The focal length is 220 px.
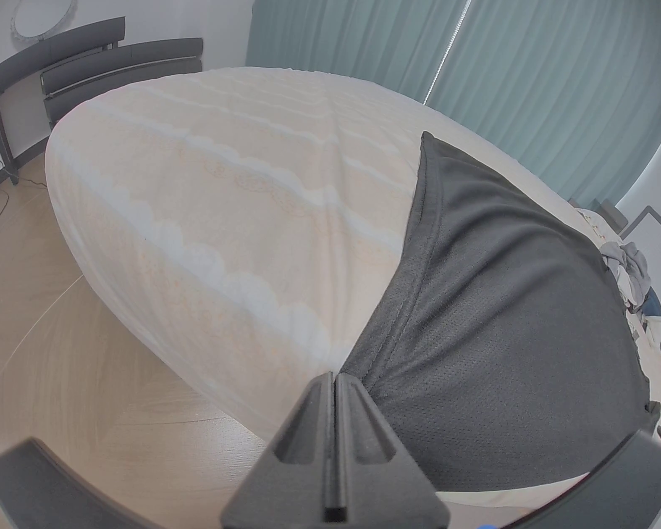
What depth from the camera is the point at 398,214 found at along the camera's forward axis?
0.496 feet

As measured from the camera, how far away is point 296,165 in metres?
0.152

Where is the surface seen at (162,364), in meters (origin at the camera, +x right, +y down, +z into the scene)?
(-0.366, 0.217, 0.376)

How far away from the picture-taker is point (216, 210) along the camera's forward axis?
109mm

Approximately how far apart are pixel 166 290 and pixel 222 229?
0.137 feet

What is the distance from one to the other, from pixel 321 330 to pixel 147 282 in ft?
0.316

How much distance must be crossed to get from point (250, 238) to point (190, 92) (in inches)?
12.17

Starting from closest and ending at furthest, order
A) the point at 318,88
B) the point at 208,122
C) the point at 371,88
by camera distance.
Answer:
1. the point at 208,122
2. the point at 318,88
3. the point at 371,88

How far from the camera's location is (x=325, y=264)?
0.346ft

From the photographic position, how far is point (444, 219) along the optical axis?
0.471ft

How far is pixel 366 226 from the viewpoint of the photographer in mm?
131

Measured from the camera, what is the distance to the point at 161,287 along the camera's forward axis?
0.308ft

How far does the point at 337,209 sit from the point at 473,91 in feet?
5.653

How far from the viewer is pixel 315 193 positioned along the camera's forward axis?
0.443ft

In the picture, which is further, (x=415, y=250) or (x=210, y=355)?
(x=415, y=250)

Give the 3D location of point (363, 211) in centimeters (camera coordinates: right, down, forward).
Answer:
(2.2, -3.4, 14.0)

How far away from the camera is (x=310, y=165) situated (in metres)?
0.156

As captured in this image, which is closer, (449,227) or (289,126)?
(449,227)

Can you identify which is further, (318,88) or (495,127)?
(495,127)

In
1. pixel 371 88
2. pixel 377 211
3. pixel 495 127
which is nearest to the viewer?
pixel 377 211

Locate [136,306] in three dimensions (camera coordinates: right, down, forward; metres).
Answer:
(-0.129, 0.027, 0.114)

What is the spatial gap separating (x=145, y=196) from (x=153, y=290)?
0.059 m

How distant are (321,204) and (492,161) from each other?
1.922 ft
